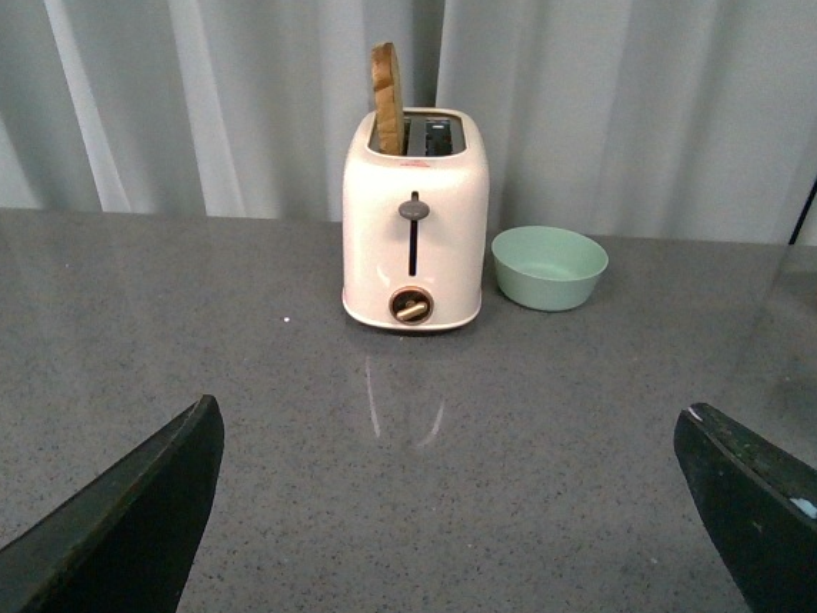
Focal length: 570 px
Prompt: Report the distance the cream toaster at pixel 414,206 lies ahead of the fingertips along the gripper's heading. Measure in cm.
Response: 35 cm.

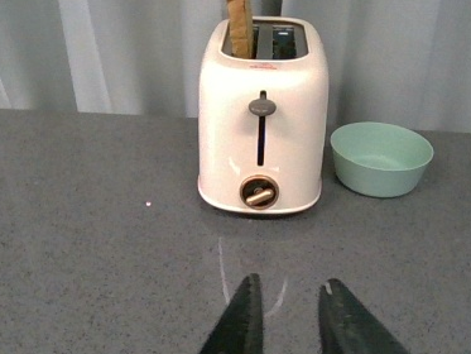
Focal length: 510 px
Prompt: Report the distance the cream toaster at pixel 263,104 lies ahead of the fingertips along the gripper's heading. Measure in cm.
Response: 34 cm.

